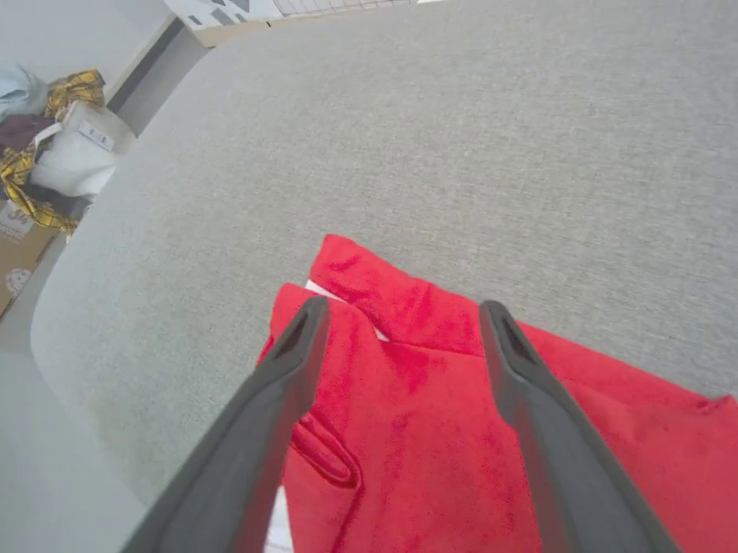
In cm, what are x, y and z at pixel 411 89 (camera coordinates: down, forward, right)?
(-14.3, 28.8, 3.3)

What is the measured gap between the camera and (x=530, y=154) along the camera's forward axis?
0.21m

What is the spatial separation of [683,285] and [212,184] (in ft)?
1.17

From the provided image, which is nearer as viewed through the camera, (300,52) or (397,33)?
(397,33)

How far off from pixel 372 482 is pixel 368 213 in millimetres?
157

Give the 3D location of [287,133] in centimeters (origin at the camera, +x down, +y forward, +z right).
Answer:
(-12.5, 33.5, -7.0)

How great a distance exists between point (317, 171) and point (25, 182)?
4.462 feet

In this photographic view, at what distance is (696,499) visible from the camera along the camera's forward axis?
12.1 cm

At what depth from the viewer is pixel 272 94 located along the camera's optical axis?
0.38 m

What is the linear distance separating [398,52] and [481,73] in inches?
3.63

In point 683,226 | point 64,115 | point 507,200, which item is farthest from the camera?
point 64,115

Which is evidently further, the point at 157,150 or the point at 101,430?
the point at 157,150

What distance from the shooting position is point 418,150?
0.26 metres

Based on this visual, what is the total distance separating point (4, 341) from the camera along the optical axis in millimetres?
1395

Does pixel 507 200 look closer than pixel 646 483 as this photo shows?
No

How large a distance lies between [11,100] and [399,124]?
1402 mm

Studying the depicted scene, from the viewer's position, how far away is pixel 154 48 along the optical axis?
69.29 inches

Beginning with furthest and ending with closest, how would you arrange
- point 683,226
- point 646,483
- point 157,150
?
1. point 157,150
2. point 683,226
3. point 646,483

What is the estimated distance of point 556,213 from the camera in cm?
19.3

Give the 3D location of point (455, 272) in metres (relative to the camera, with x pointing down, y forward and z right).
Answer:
(-0.002, 0.207, 0.048)

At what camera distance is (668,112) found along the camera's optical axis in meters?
0.19

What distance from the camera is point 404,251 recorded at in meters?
0.23

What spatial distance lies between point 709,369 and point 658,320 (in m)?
0.03
